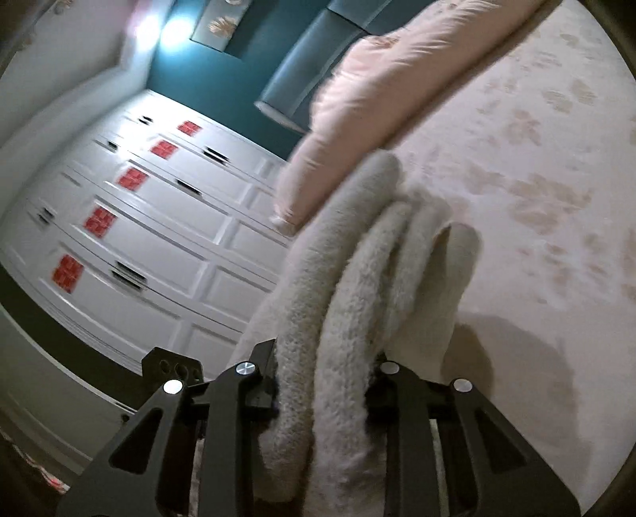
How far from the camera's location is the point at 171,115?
1.73 metres

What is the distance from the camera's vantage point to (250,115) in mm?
1926

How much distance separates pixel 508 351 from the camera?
17.4 cm

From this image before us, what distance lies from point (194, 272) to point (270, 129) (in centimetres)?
146.5

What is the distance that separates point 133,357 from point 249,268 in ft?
3.15

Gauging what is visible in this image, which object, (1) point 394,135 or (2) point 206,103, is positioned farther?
(2) point 206,103

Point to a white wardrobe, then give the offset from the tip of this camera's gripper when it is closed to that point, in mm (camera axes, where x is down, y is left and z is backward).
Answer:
(159, 219), offset (-288, 1046, -1214)

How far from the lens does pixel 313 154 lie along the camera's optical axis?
2.729ft

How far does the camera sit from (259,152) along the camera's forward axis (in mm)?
2145

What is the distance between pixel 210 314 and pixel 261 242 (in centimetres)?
66.2

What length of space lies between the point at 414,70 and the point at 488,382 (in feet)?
2.38

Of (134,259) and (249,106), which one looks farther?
(249,106)

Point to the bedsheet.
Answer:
(537, 159)

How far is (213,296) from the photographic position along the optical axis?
1.37 metres

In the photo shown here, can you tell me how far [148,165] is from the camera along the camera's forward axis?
1.42 metres

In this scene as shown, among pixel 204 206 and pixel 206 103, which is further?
pixel 206 103

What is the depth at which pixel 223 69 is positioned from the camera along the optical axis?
5.150ft

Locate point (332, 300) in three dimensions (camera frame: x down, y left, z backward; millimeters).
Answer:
(16, -5, -90)

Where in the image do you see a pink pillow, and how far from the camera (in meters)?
(378,80), 0.564 meters

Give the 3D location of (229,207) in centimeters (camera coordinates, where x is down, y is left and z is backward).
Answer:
(-37.2, 66.4, -171.3)
